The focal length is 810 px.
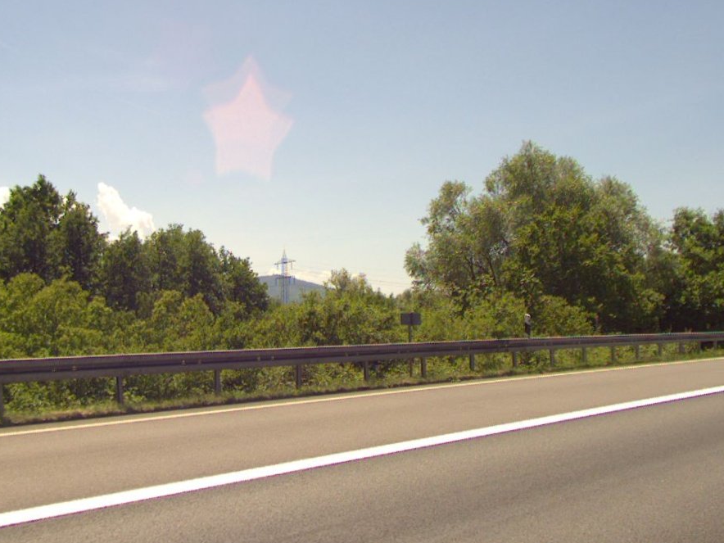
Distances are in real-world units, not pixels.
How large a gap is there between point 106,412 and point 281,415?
245 centimetres

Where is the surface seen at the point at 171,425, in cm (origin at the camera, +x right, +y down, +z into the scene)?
(-239, 187, 997)

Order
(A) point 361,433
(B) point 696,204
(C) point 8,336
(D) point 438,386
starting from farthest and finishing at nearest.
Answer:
(B) point 696,204 > (D) point 438,386 > (C) point 8,336 > (A) point 361,433

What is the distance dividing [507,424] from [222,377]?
6.84m

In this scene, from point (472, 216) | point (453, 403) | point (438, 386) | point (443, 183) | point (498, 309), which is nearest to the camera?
point (453, 403)

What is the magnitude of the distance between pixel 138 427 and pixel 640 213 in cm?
4169

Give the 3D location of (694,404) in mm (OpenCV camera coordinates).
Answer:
(4854, 1940, 13321)

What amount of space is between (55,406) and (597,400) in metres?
8.36

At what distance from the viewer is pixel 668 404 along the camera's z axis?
13.2m

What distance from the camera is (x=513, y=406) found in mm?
12837

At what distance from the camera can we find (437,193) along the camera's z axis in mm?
54122

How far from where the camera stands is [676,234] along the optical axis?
168 feet

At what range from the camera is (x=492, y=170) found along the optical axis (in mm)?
53793

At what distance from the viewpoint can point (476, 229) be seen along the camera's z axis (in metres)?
50.2

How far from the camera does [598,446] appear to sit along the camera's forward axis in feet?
30.0

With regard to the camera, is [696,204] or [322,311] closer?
[322,311]

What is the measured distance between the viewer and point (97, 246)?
76186 mm

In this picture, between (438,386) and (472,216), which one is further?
(472,216)

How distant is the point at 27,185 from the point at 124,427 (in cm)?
7180

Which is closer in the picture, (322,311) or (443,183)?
(322,311)

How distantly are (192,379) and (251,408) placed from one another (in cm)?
383

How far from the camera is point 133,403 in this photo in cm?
1159

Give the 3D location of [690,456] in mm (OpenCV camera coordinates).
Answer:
(3152, 1760, 8709)
